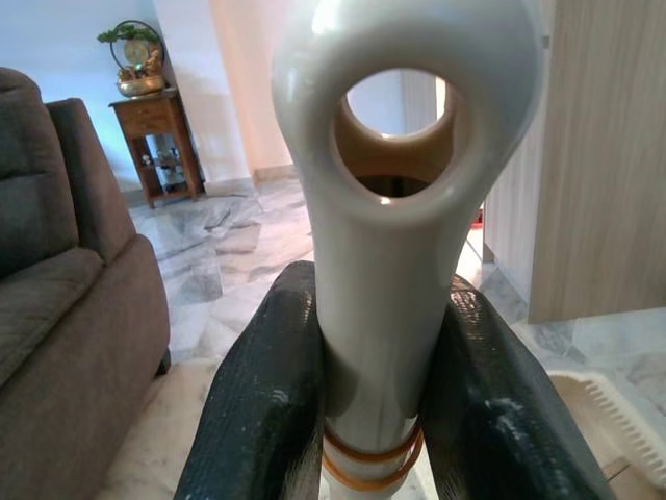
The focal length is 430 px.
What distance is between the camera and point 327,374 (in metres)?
0.073

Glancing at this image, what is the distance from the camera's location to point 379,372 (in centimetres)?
6.9

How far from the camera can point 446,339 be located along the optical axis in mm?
71

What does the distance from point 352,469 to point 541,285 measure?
47.77 inches

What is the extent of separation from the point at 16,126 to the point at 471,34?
1001 mm

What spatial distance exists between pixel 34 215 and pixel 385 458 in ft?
3.229

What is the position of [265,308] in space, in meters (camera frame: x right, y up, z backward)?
(-0.013, -0.011, -0.078)

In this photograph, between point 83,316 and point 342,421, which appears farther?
point 83,316

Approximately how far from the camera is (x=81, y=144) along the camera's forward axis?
0.925 metres

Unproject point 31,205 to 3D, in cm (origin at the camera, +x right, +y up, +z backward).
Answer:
(-60.9, 8.8, -83.8)

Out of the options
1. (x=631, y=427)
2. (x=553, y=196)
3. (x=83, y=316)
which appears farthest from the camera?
(x=553, y=196)

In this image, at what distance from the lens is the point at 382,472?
0.087m

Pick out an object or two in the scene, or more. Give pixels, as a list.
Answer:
- broom handle [402, 207]

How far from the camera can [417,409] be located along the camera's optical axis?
0.264 ft

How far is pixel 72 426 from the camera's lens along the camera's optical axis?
813mm

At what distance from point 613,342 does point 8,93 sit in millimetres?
1481

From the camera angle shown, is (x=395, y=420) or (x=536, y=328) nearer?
(x=395, y=420)

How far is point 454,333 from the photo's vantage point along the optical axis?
71 millimetres
